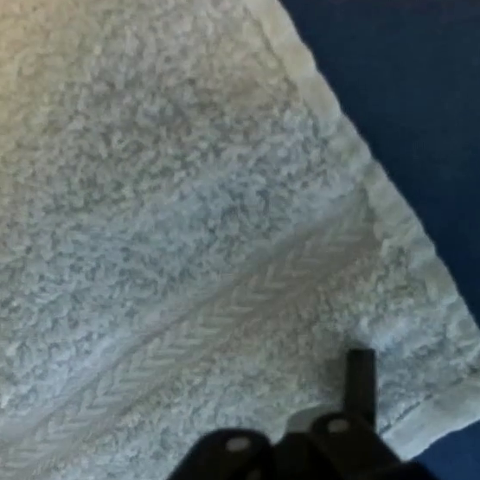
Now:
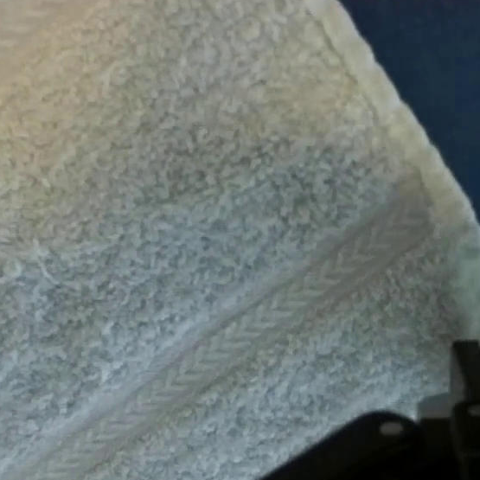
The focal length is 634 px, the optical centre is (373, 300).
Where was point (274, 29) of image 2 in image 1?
[208, 25]
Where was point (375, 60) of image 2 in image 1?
[317, 68]
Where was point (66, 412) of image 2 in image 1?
out of view
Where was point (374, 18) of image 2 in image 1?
[324, 20]
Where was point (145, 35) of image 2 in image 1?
[66, 26]
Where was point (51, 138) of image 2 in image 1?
out of view
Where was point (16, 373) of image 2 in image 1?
out of view
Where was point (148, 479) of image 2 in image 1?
out of view
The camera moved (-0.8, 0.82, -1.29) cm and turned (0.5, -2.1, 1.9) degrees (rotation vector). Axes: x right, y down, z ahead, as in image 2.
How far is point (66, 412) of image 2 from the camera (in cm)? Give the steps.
In image 1: out of view, so can't triangulate
Depth by eye ≈ 19.2 cm
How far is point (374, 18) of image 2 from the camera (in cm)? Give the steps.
In image 1: (324, 20)
Lens distortion: small
With the camera's turn undone = (324, 20) rotated by (-0.5, 2.1, -1.9) degrees = (338, 29)
Disparity in x = 338 - 374 = -36 px
Pixels from centre = 338 - 373 = -35 px
Depth = (focal length * move right - pixels from centre * move ahead) / disparity = (634 * (-0.8) - (-35) * (-1.29)) / (-36) = (-507.2 - 45.15) / (-36) = -552.35 / (-36) = 15.3 cm
